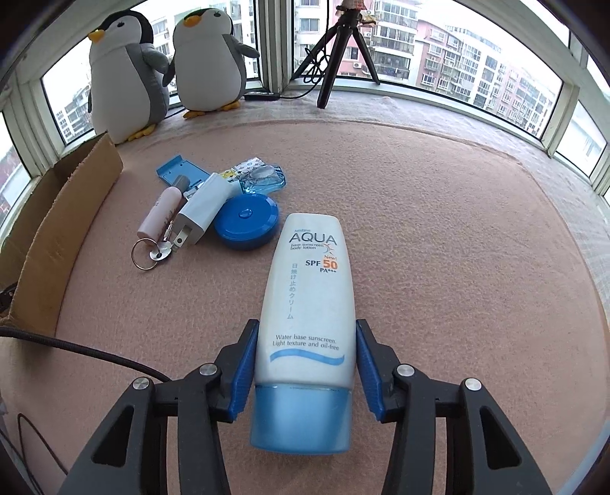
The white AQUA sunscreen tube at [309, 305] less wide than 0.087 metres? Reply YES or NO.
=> YES
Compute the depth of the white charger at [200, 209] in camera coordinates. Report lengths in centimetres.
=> Roughly 14.5 centimetres.
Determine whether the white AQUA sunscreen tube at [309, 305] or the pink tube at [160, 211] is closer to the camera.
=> The white AQUA sunscreen tube is in front.
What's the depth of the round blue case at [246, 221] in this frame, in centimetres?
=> Looks like 16.1 centimetres.
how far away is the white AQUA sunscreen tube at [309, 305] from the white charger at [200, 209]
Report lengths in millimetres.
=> Around 101 millimetres.
